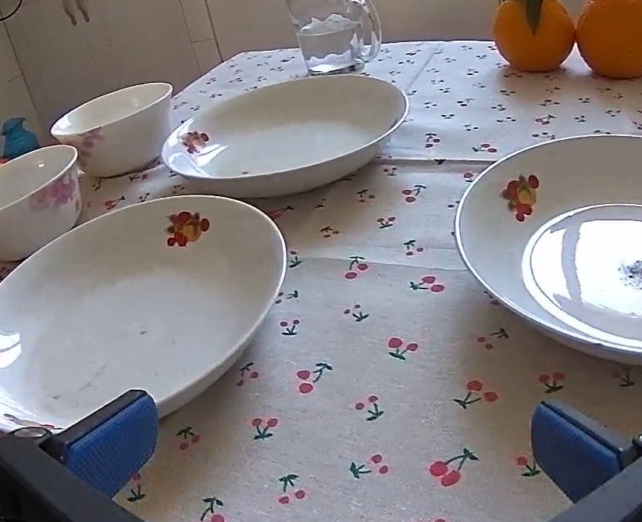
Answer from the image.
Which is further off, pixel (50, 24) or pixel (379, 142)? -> pixel (50, 24)
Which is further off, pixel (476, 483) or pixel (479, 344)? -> pixel (479, 344)
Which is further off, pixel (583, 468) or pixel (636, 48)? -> pixel (636, 48)
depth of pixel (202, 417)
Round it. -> 9 inches
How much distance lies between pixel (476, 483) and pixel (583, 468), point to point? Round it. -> 4 inches
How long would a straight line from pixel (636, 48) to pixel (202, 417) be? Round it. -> 18 inches
